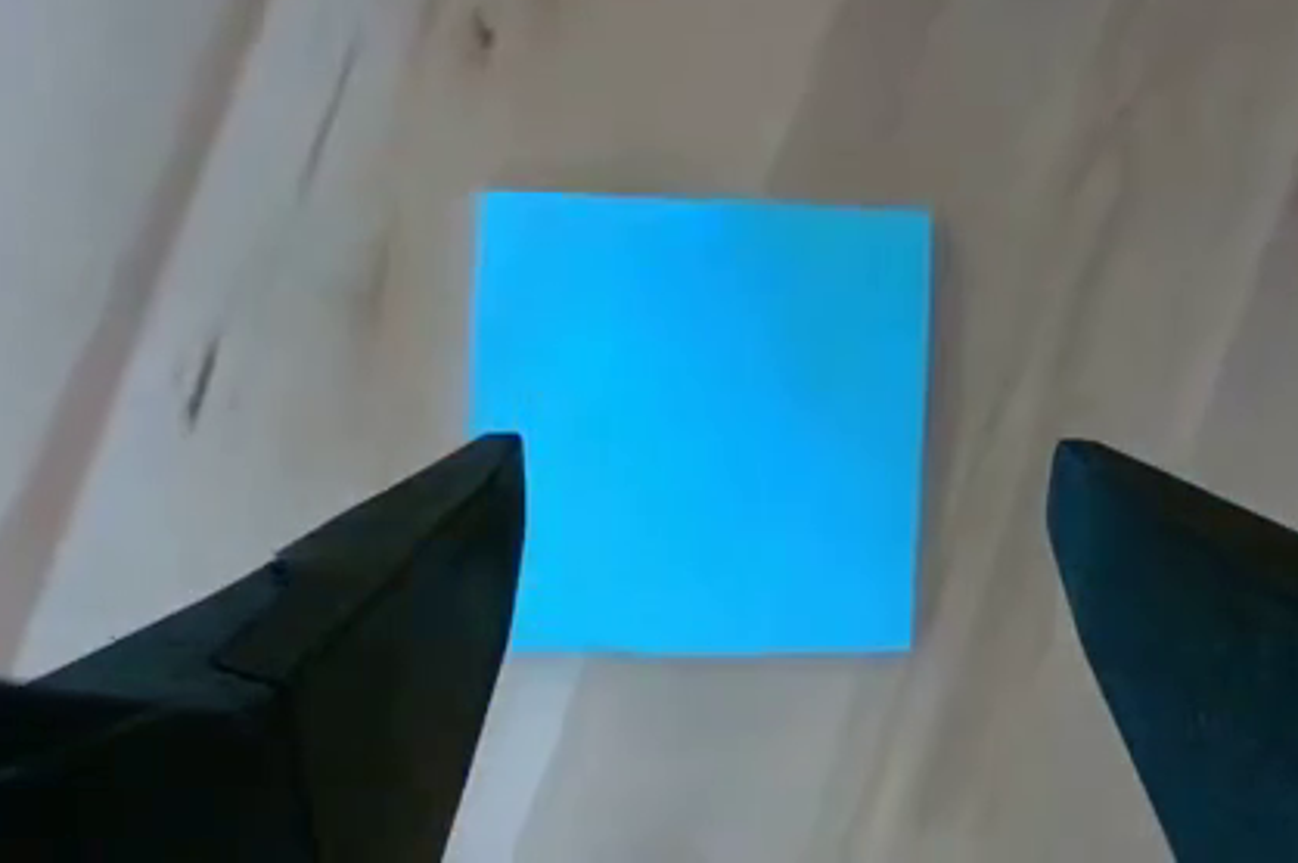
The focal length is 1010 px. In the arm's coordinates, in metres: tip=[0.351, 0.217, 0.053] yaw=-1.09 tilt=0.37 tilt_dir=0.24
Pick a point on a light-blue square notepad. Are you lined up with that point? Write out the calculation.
Light-blue square notepad: at (700, 349)
Going straight down, the gripper lands at: (745, 426)
Error right in the picture ≈ -0.009 m
Error up in the picture ≈ 0.014 m
Picture right, in the arm's axes = (cos(yaw), sin(yaw)) = (cos(-1.09), sin(-1.09)) = (0.462, -0.887)
Picture up, in the arm's axes = (-sin(yaw), cos(yaw)) = (0.887, 0.462)
Move = error right × picture right + error up × picture up = -0.009 × (0.462, -0.887) + 0.014 × (0.887, 0.462) = (0.008, 0.014) m
Target = tip + move = (0.351, 0.217) + (0.008, 0.014) = (0.359, 0.231) m
Length of the move = √(0.008² + 0.014²) = 0.016 m
Lined up (within 0.02 m)? 0.016 < 0.02, so yes
